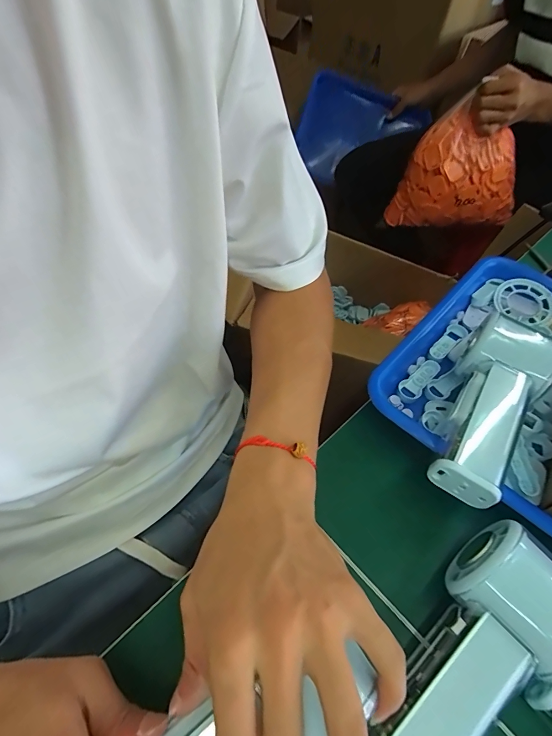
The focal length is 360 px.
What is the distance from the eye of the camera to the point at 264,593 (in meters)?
0.160

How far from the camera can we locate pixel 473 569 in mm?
211

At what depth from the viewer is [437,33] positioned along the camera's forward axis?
1028 mm

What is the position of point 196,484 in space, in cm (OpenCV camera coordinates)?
(-7.4, 10.9, 34.0)

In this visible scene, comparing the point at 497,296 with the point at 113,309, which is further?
the point at 497,296

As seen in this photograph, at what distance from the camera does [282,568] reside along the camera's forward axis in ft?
0.556

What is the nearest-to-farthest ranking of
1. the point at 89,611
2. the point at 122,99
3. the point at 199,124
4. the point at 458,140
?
the point at 122,99
the point at 199,124
the point at 89,611
the point at 458,140

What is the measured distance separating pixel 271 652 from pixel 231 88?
256 mm

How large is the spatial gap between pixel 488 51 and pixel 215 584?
1.242 m

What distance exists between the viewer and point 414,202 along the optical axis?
72.4 centimetres

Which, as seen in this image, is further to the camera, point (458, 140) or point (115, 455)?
point (458, 140)

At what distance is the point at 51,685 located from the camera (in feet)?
0.559

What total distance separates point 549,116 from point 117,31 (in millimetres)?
760

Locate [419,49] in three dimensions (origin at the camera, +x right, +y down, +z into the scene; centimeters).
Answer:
(42.9, -95.0, 108.6)

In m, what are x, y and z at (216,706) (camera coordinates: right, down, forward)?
(-0.024, 0.138, 0.149)

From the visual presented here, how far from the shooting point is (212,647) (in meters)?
0.152

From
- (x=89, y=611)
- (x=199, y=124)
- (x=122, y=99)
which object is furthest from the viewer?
(x=89, y=611)

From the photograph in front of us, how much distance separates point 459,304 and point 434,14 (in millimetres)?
1162

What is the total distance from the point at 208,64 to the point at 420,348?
0.879ft

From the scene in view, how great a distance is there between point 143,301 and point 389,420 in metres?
0.194

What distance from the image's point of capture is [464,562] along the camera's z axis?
8.71 inches

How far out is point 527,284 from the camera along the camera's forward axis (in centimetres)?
37.4

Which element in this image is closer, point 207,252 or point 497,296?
point 207,252
